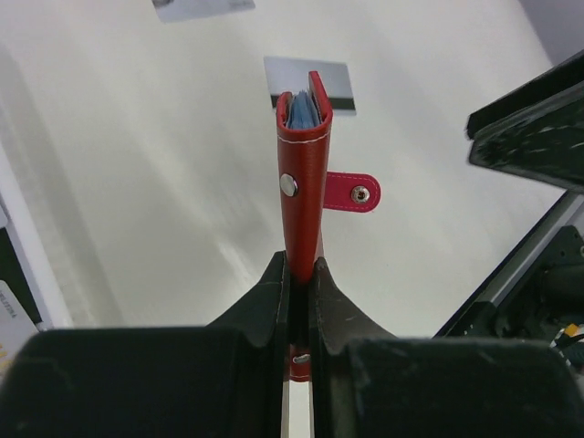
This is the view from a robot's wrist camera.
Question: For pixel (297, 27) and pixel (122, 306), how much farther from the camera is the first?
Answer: That's about 3.8 inches.

